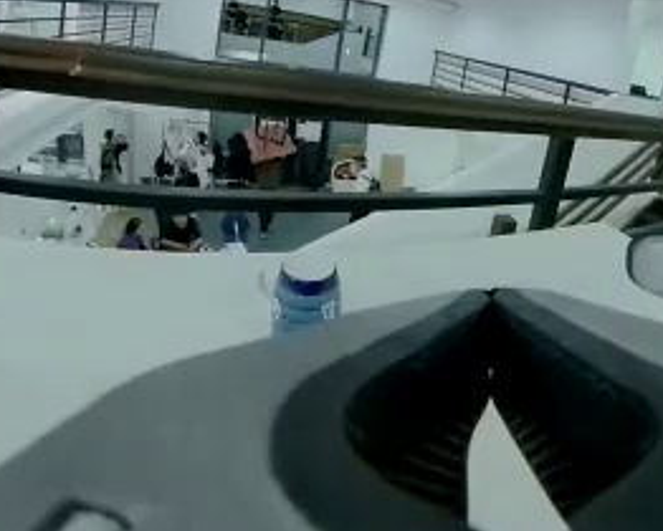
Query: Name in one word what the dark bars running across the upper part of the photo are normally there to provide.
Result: Safety
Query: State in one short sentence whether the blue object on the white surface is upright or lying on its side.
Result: It is upright.
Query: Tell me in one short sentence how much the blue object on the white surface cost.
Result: The photo can't show what it cost.
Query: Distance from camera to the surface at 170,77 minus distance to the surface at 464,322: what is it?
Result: 46.4cm
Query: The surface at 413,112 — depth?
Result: 63.9cm
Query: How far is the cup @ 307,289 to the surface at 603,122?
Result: 80.6cm
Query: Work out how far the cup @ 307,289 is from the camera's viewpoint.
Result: 42.1cm
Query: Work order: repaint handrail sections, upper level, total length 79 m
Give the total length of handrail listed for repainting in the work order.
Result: 79 m
